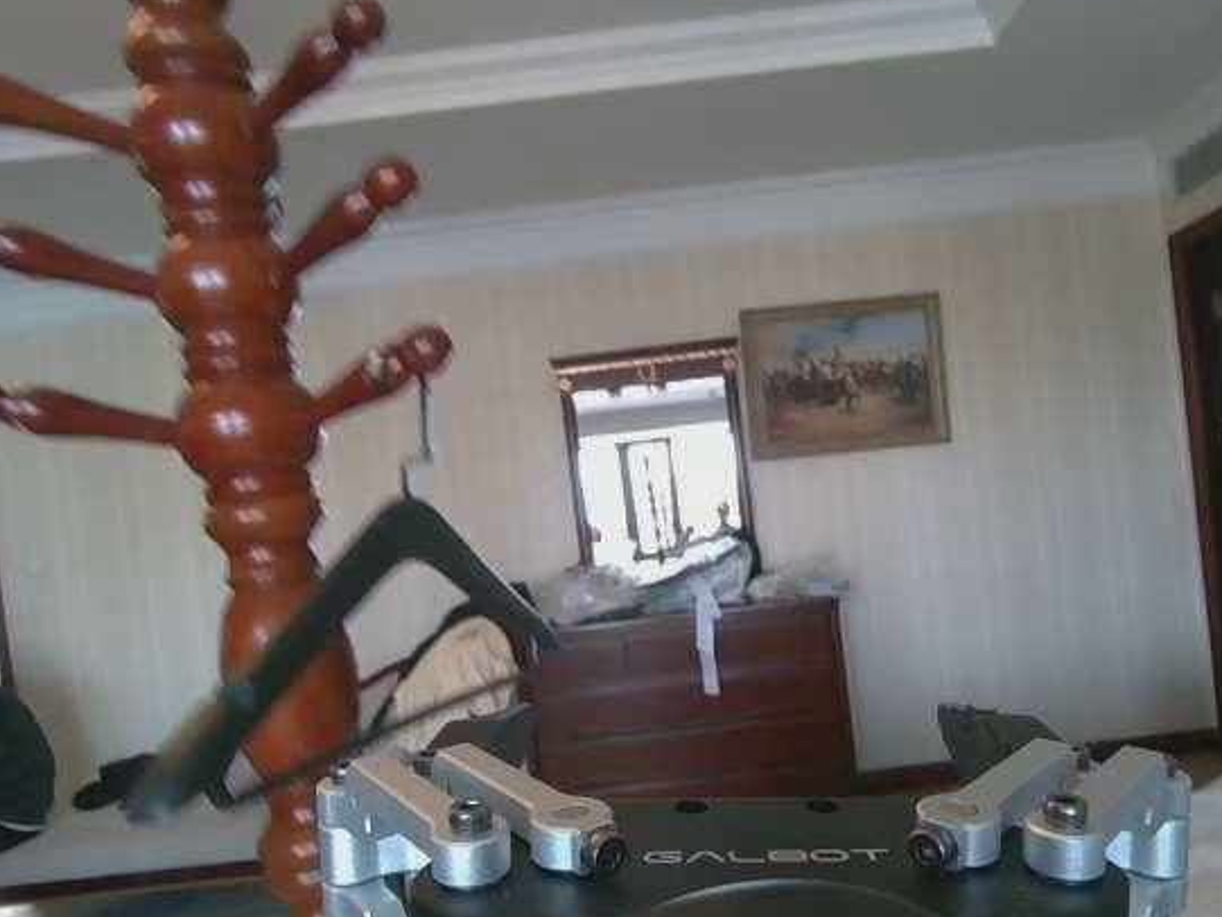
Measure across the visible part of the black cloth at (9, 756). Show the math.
Physical span ≈ 43.4 cm
Opposite edges: (9, 692), (9, 823)
Apparent span = 823 - 692 = 131 px
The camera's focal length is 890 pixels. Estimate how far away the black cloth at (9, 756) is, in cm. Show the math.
Depth = focal length · physical span / apparent span = 890 · 43.4 / 131 = 294.9 cm
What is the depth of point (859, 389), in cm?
363.3
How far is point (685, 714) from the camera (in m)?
3.172
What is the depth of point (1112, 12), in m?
2.533
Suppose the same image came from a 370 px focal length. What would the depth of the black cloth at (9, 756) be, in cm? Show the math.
Depth = focal length · physical span / apparent span = 370 · 43.4 / 131 = 122.6 cm
